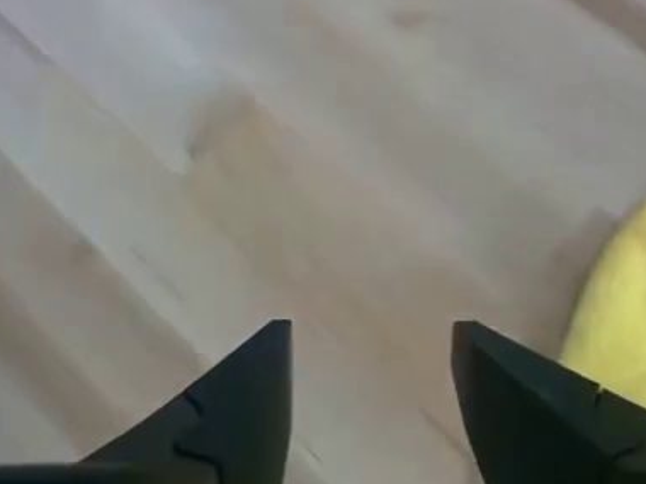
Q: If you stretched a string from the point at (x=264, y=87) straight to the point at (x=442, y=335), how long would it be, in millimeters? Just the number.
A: 111
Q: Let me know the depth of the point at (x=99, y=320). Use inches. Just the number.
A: 9.2
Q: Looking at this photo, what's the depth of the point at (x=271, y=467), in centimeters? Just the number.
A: 8.1
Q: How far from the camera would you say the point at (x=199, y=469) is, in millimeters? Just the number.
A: 53
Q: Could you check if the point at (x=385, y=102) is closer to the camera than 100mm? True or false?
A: false
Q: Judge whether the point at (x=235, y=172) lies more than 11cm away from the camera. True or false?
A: true
